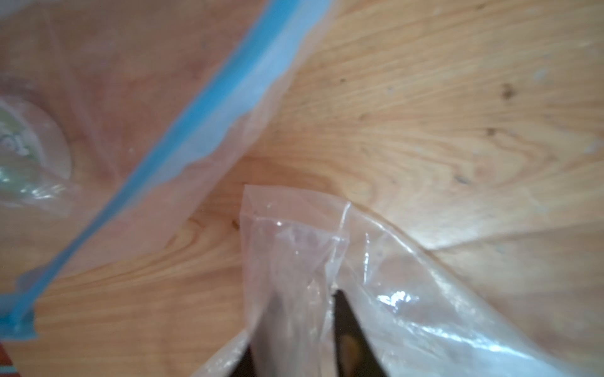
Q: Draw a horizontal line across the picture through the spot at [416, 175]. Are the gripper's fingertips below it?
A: yep
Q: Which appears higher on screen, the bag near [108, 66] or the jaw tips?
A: the bag near [108, 66]
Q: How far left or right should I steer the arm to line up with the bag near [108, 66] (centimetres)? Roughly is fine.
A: 8 centimetres left
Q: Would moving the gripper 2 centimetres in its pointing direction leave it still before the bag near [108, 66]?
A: yep
